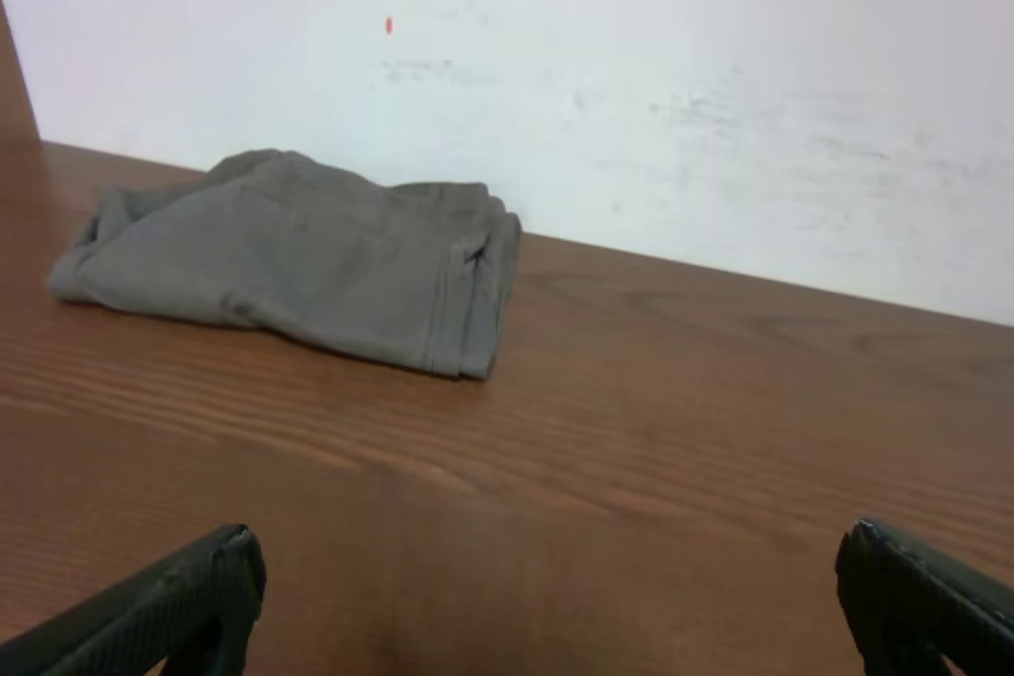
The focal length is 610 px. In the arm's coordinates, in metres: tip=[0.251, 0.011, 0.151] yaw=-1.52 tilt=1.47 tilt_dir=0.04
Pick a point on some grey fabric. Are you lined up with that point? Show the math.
Grey fabric: pixel (312, 254)
Where the gripper would land if it went straight down: below the image
Gap right in the image ≈ -0.151 m
Gap up in the image ≈ 0.335 m
Image right, in the arm's axes = (cos(yaw), sin(yaw)) = (cos(-1.52), sin(-1.52)) = (0.051, -0.999)
Image up, in the arm's axes = (-sin(yaw), cos(yaw)) = (0.999, 0.051)
Move = gap right × image right + gap up × image up = -0.151 × (0.051, -0.999) + 0.335 × (0.999, 0.051) = (0.327, 0.168) m
Goal = tip + move = (0.251, 0.011) + (0.327, 0.168) = (0.578, 0.179) m
Length of the move = √(0.327² + 0.168²) = 0.368 m
Lined up (within 0.02 m)? 0.368 ≥ 0.02, so no
